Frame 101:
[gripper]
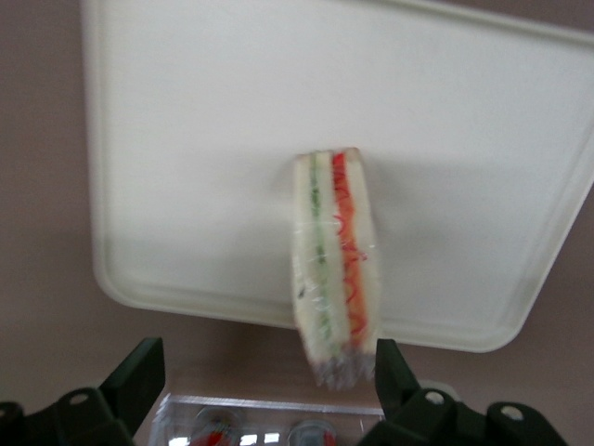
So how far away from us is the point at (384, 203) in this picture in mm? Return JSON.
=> {"value_mm": 293}
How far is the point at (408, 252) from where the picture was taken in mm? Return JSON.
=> {"value_mm": 311}
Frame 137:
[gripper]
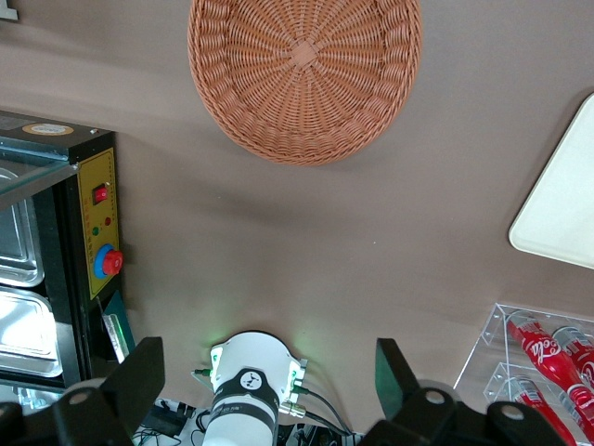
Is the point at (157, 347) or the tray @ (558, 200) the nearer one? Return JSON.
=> {"value": "point at (157, 347)"}
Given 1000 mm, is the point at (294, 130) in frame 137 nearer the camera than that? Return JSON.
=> {"value": true}
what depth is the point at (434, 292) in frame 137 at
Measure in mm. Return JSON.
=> {"value_mm": 661}
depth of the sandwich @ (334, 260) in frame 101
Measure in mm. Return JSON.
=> {"value_mm": 220}
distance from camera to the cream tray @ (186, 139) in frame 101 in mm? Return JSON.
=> {"value_mm": 271}
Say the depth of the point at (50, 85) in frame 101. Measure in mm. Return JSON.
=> {"value_mm": 257}
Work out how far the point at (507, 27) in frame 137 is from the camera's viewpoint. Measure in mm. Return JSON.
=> {"value_mm": 471}
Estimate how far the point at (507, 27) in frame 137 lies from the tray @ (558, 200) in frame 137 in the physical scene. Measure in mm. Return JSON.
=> {"value_mm": 276}
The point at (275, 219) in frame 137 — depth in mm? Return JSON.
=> {"value_mm": 615}
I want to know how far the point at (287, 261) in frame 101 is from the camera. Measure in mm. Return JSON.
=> {"value_mm": 313}
